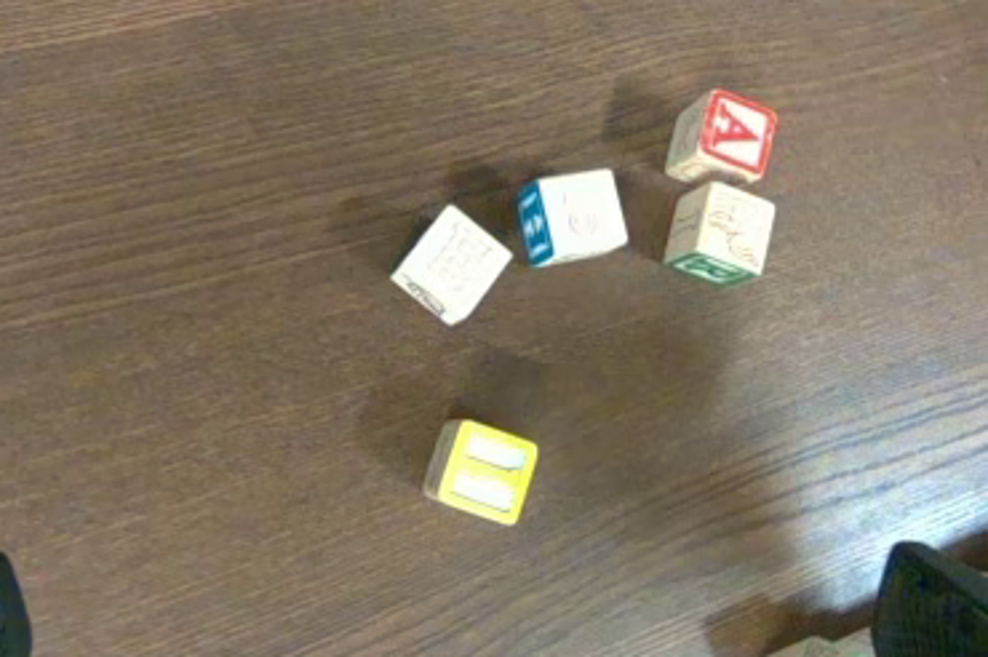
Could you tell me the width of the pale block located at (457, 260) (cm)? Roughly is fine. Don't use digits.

three centimetres

